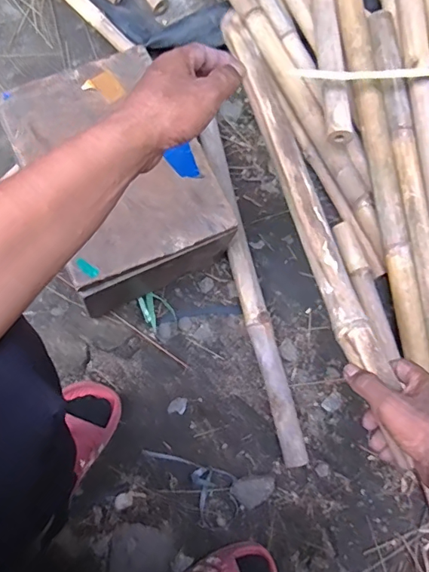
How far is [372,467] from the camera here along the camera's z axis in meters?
0.72

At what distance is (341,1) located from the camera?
79.0 centimetres

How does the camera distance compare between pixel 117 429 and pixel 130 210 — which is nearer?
pixel 130 210

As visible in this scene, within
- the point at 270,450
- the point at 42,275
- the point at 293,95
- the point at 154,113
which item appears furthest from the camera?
the point at 293,95

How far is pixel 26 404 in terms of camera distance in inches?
14.43

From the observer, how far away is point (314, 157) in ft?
2.76

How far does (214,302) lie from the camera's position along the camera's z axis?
30.93 inches

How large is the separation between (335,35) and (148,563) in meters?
0.85

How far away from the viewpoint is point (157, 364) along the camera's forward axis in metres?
0.76

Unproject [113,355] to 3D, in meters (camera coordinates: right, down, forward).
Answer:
(-0.163, 0.112, 0.742)

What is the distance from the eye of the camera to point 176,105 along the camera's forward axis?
38.0 centimetres

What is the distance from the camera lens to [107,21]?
2.770 ft

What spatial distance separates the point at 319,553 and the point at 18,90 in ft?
2.57

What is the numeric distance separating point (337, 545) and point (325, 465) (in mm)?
112

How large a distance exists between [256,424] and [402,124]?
51.0 cm

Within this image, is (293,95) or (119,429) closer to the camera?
(119,429)

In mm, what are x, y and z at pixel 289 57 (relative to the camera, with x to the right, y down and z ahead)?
(123, -384, 846)

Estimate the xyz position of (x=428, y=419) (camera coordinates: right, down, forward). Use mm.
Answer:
(187, 119, 429)

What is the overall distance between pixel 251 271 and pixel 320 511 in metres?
0.38

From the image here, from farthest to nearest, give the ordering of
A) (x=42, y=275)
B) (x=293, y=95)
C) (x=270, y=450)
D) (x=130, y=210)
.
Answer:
(x=293, y=95), (x=270, y=450), (x=130, y=210), (x=42, y=275)

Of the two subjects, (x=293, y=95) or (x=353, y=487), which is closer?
(x=353, y=487)

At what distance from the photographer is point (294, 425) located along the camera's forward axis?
70.7 centimetres

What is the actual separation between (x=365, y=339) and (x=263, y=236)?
34.9cm
